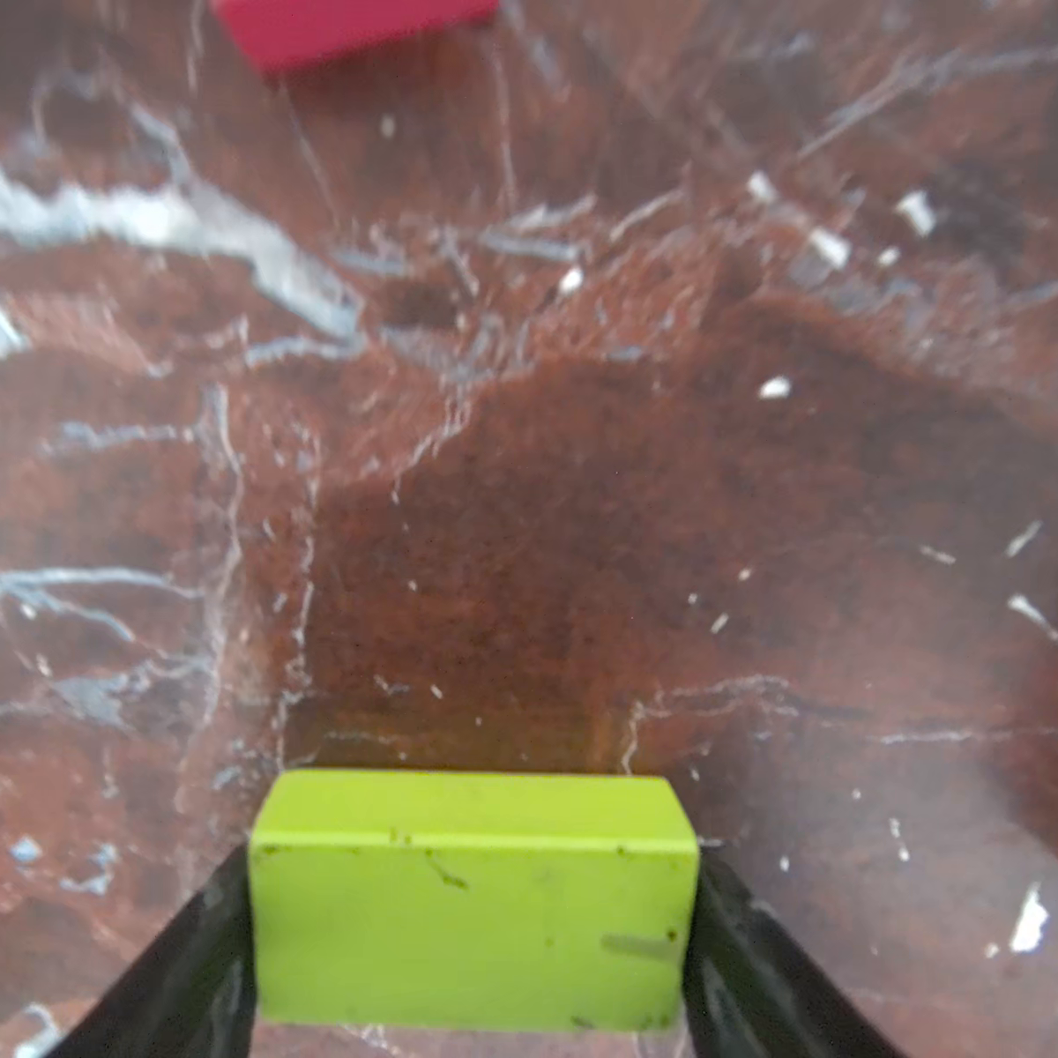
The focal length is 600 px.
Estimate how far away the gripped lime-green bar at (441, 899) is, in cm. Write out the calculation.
Real size ≈ 5.9 cm
Opposite edges: (251, 895), (692, 906)
Size in pixels = sqrt((692 - 251)^2 + (906 - 895)^2) = 441 px
Distance from the camera = focal length * real size / size in pixels = 600 * 5.9 / 441 = 8.0 cm
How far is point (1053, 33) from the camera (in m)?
0.07
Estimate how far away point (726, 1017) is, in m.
0.08
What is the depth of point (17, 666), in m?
0.09
